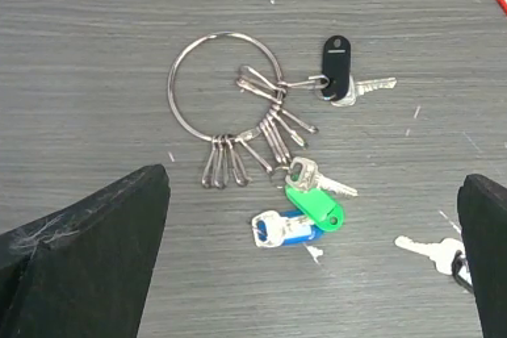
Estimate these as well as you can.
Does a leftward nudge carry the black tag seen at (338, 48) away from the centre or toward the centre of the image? toward the centre
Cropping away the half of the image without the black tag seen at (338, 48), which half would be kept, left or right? right
